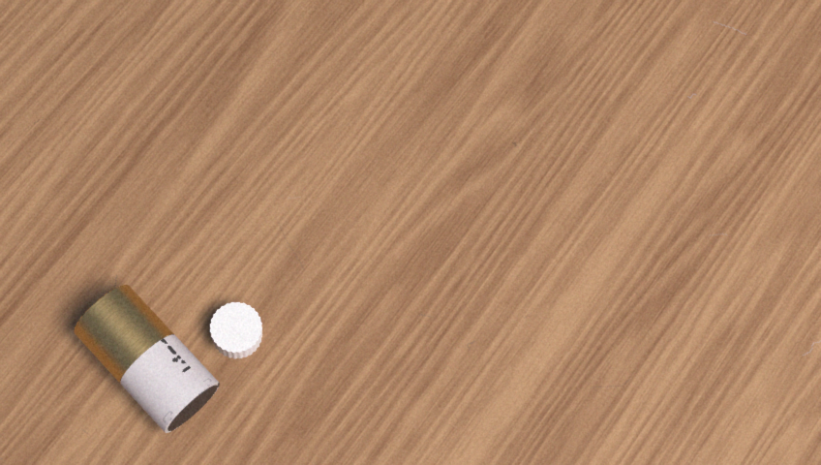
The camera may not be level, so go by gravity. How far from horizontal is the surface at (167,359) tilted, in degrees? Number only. 18
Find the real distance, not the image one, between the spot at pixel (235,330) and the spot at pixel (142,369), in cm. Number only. 3.9
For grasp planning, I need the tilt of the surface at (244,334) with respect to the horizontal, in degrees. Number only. 0
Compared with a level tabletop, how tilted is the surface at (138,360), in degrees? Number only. 16
